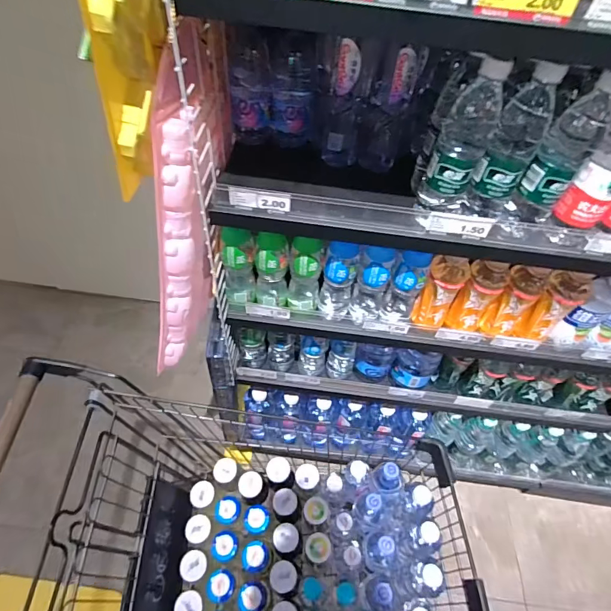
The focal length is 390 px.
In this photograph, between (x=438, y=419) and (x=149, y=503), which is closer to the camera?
(x=149, y=503)

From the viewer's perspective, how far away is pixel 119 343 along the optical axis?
1.502 metres

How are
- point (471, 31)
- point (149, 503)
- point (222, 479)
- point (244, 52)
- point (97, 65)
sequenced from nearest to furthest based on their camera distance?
point (97, 65) → point (471, 31) → point (244, 52) → point (149, 503) → point (222, 479)

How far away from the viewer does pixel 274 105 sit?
0.653m

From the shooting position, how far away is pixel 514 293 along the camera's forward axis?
686 mm

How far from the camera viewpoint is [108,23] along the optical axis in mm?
337

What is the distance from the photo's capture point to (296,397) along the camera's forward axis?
1.081 m

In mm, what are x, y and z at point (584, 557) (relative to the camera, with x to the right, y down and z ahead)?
(845, 762, 1173)

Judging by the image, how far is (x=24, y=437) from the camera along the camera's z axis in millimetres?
1210

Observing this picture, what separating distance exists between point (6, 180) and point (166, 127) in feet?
4.767

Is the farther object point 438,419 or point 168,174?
point 438,419

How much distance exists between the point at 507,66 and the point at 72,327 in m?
1.612

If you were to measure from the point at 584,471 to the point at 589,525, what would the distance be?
20.9cm

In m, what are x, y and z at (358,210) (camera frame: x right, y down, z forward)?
(0.081, -0.145, 0.591)

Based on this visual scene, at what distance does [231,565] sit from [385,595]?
0.308 metres

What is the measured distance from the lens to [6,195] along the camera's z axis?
60.24 inches

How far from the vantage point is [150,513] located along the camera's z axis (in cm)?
69.0

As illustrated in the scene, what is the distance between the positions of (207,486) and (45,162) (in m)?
1.415

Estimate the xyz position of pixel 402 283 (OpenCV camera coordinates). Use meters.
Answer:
(0.172, -0.039, 0.692)

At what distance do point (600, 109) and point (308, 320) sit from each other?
1.790 ft

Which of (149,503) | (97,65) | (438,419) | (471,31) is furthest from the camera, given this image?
(438,419)

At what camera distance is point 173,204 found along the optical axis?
0.518 meters
